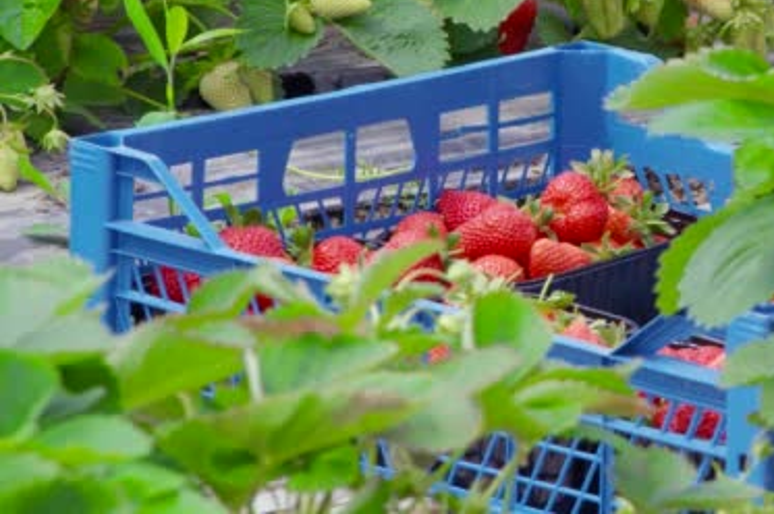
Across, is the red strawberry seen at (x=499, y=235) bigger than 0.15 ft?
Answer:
Nope.
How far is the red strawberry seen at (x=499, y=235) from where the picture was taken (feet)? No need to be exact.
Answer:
About 7 ft from the camera.
